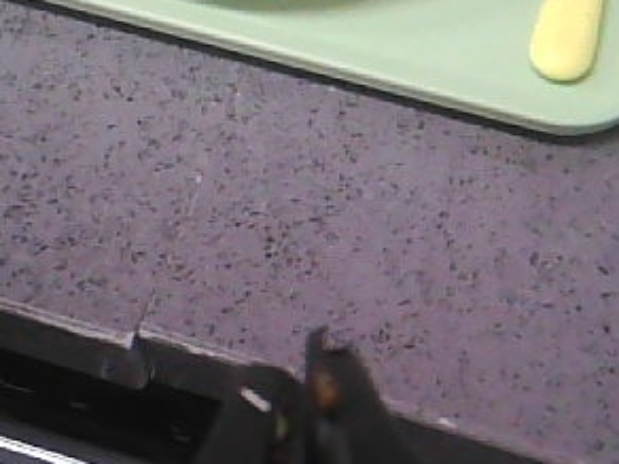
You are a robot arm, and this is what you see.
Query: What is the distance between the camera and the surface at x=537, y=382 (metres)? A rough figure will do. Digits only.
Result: 0.31
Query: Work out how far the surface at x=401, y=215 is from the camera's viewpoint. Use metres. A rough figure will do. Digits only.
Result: 0.34
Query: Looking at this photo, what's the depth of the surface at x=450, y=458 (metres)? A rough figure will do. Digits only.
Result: 0.32
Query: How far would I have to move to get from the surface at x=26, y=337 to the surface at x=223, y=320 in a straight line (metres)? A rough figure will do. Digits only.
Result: 0.07
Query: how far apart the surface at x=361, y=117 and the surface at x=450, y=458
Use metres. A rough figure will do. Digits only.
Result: 0.12
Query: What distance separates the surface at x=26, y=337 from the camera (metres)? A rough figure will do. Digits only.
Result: 0.34
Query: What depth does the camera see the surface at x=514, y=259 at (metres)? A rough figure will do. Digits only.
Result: 0.33
